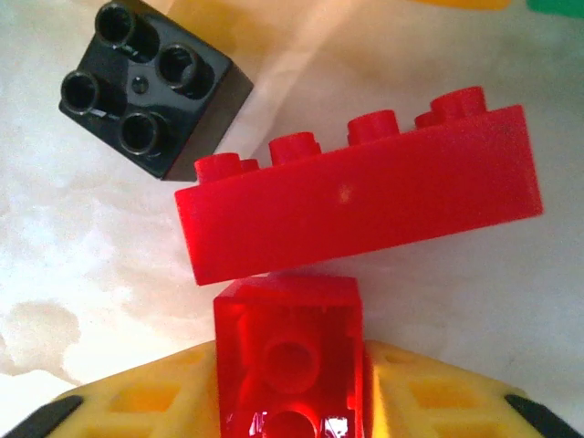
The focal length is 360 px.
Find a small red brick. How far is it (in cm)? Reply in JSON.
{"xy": [290, 329], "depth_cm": 7.5}
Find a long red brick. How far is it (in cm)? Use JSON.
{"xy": [365, 195], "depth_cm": 6.4}
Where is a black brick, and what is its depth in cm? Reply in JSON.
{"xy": [151, 87], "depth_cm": 7.9}
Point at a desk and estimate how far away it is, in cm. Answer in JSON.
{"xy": [74, 256], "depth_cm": 10.8}
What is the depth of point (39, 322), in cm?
11.3
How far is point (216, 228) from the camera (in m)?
0.068
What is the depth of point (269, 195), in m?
0.066
